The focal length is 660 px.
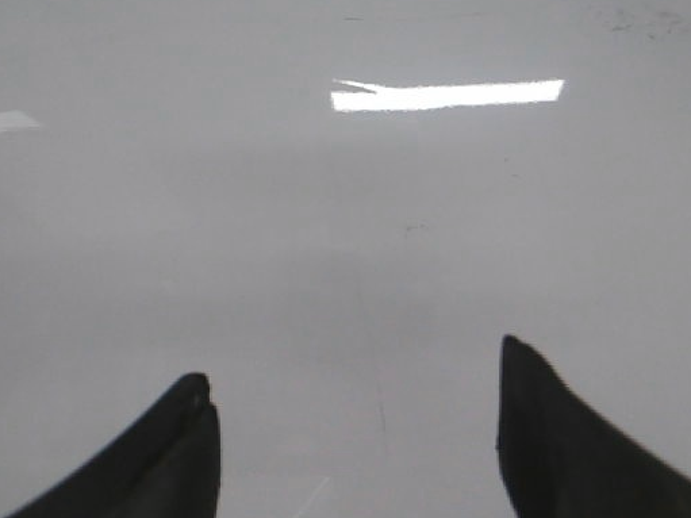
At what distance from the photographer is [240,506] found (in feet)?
1.16

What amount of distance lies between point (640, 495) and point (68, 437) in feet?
1.11

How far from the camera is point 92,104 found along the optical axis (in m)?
0.32

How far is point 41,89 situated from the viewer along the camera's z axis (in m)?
0.33

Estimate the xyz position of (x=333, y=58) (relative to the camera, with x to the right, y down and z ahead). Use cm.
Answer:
(-0.6, -9.5, 31.3)

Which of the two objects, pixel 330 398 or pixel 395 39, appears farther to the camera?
pixel 330 398

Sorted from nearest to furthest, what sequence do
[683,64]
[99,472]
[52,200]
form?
[99,472] → [683,64] → [52,200]

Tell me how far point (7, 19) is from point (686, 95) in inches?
12.74

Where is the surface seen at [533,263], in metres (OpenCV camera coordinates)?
(0.089, 0.002, 0.315)

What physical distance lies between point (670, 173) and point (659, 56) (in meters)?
0.05

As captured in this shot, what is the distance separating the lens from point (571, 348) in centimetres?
31.6

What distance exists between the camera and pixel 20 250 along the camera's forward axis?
1.110ft

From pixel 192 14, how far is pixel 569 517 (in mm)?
292

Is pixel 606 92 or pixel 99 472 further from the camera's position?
pixel 606 92

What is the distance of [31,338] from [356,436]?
17.3 cm

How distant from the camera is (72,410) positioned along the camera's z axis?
0.35 m

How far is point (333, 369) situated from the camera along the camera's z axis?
0.34 meters

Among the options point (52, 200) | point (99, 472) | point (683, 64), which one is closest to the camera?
point (99, 472)

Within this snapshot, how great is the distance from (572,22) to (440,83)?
0.07 meters

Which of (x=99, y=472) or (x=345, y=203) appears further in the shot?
(x=345, y=203)

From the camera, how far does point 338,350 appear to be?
1.093 feet

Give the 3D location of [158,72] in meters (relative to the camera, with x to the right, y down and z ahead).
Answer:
(-0.090, -0.090, 0.319)

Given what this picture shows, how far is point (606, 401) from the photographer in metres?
0.32
